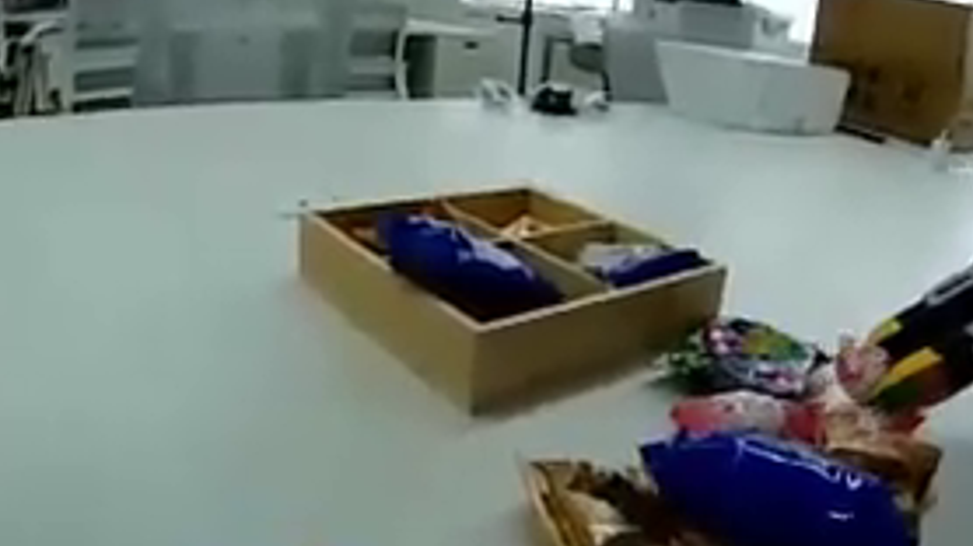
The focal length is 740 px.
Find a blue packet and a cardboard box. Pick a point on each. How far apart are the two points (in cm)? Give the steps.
Blue packet: pixel (775, 502), depth ≈ 25.6 cm
Cardboard box: pixel (484, 365), depth ≈ 34.8 cm
Offset in the image plane ≈ 12.1 cm
Depth offset = 34.8 - 25.6 = 9.2 cm
Distance = √(offset in the image plane² + depth offset²) = √(12.1² + 9.2²) = 15.2 cm
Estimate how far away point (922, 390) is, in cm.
33.3
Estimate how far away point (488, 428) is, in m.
0.344
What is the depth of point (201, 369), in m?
0.358
